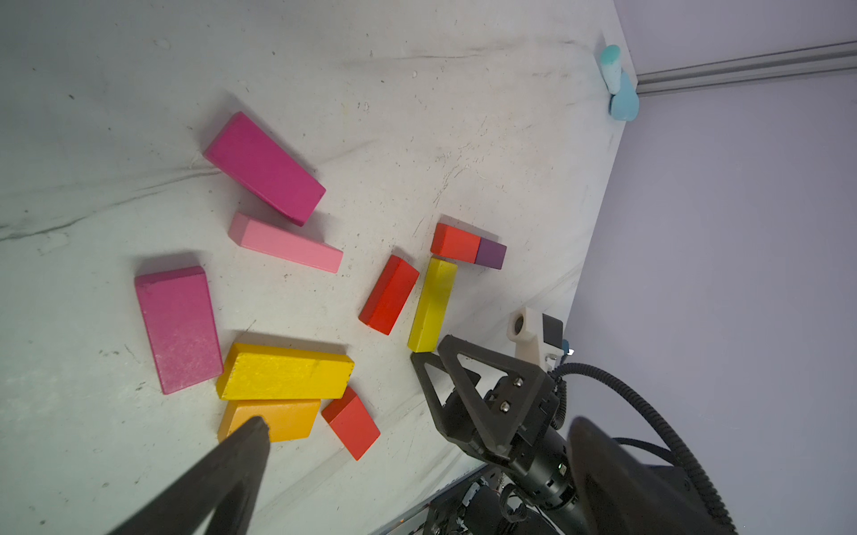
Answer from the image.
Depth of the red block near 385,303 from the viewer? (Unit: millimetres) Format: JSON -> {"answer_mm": 256}
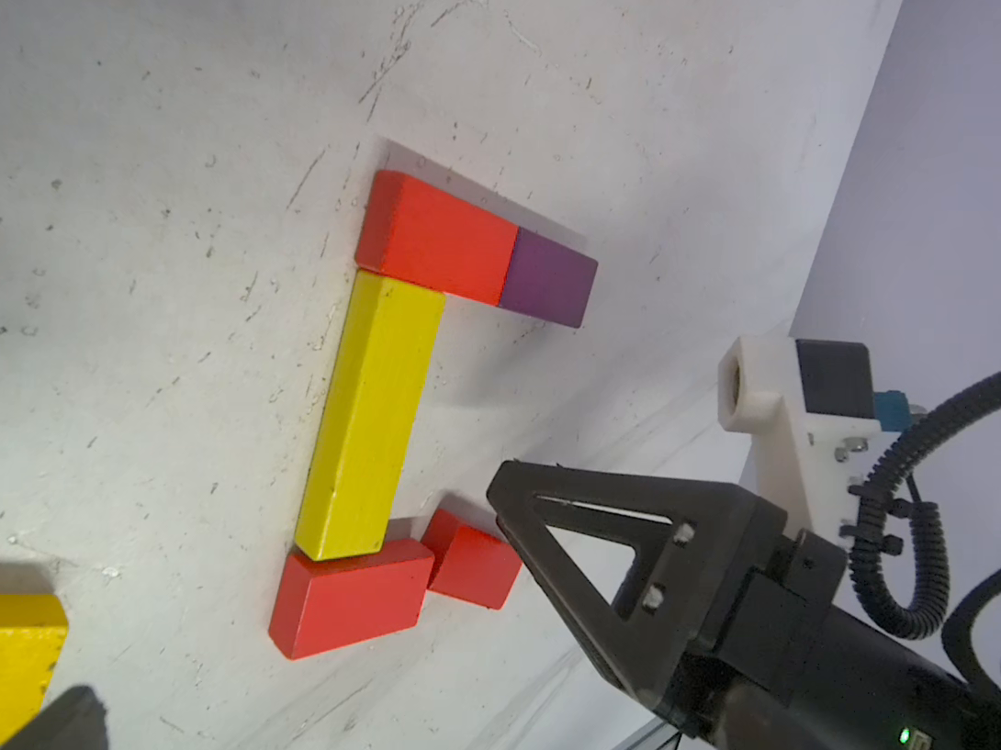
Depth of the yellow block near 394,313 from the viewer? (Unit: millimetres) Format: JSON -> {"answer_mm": 196}
